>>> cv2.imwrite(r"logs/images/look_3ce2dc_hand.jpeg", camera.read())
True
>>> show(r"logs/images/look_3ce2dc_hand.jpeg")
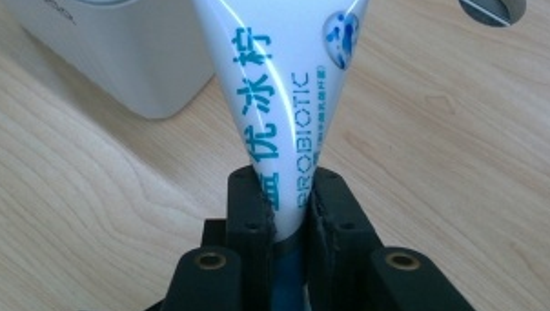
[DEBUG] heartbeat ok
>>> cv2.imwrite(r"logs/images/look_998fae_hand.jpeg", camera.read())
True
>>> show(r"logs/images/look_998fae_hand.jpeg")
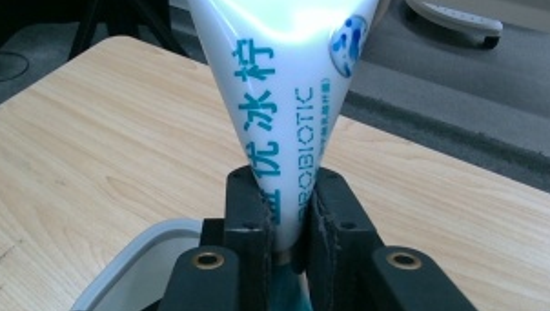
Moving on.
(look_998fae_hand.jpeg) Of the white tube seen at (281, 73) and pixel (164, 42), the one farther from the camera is pixel (164, 42).
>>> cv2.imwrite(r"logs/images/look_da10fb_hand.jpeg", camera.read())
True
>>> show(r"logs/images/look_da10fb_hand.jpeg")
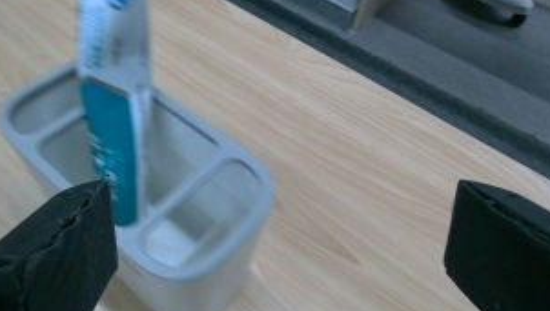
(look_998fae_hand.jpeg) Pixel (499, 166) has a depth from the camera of 1.215 m.
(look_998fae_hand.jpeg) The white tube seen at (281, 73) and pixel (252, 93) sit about 0.007 m from each other.
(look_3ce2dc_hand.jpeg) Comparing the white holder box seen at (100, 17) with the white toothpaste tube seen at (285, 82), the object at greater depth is the white holder box.
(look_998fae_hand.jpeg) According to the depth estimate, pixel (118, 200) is 0.314 m from the camera.
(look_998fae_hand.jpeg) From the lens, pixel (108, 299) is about 0.156 m away.
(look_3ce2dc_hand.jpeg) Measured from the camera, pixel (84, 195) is 0.226 m away.
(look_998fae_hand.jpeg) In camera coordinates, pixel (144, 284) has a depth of 0.178 m.
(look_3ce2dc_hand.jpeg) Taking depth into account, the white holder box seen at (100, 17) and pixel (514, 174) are 0.249 m apart.
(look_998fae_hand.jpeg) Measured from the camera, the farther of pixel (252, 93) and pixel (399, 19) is pixel (399, 19).
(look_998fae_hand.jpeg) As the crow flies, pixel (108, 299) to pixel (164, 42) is 1.309 m.
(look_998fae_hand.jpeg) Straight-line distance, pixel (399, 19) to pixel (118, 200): 1.758 m.
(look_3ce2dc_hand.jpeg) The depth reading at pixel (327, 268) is 0.079 m.
